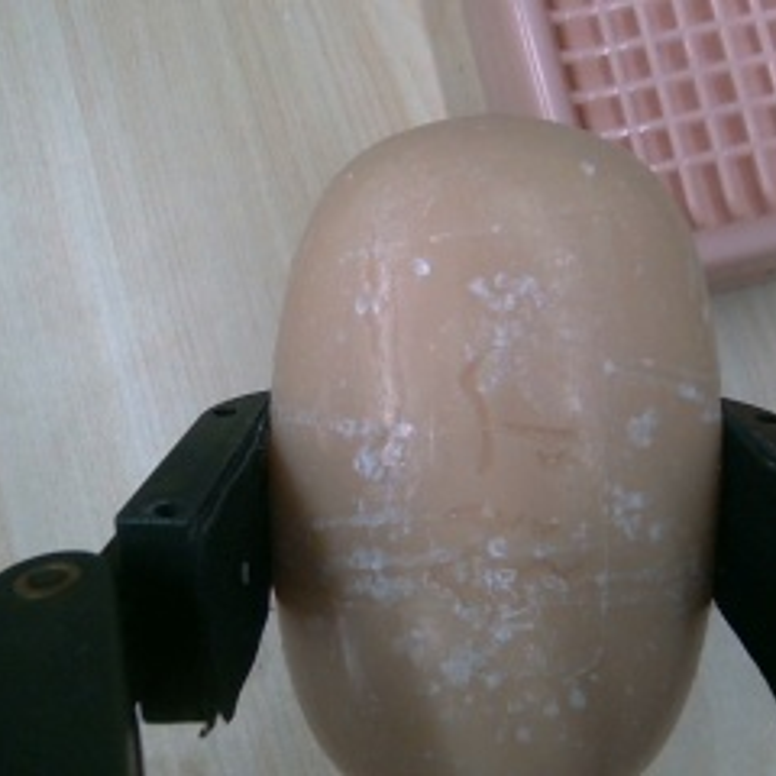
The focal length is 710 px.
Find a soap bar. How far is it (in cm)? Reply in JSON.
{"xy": [496, 418], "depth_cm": 6.8}
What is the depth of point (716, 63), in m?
0.157
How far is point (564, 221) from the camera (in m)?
0.071
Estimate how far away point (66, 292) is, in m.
0.168
